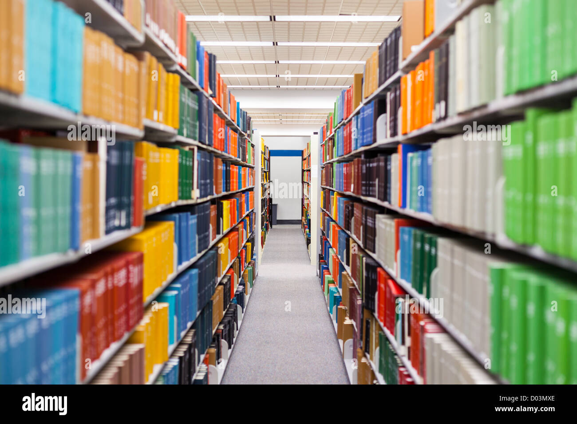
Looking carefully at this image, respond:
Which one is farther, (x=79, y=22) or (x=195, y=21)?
(x=195, y=21)

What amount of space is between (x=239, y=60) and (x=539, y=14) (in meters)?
7.14

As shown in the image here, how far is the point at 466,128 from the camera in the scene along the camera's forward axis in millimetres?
1622

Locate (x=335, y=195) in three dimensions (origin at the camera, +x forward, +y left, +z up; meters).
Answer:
(5.09, -0.62, 0.22)

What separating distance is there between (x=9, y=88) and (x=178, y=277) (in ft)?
5.34

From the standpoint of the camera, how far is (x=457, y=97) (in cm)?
144

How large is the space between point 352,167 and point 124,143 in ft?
8.43

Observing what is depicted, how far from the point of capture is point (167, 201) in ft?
6.68

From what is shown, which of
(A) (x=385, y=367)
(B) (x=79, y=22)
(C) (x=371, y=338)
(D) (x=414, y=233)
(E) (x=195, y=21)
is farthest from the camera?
(E) (x=195, y=21)

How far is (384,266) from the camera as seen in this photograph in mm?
2445

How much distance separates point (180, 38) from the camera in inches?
89.7

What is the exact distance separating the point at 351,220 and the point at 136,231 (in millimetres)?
2549

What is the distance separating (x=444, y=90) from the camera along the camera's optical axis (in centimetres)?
155

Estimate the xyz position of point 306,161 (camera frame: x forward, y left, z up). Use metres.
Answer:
(10.80, -0.50, 1.40)

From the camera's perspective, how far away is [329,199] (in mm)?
5898

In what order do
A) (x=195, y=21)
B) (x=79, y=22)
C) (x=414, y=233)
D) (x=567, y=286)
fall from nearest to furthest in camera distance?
(x=567, y=286) < (x=79, y=22) < (x=414, y=233) < (x=195, y=21)

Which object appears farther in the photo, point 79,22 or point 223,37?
point 223,37

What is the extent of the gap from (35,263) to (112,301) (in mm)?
455

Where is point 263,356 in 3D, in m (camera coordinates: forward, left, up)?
(3.77, 0.24, -1.39)

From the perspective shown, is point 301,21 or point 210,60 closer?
point 210,60

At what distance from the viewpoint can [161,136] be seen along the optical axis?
214cm

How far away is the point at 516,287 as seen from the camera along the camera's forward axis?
104 cm

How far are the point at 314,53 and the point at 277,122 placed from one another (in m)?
6.12
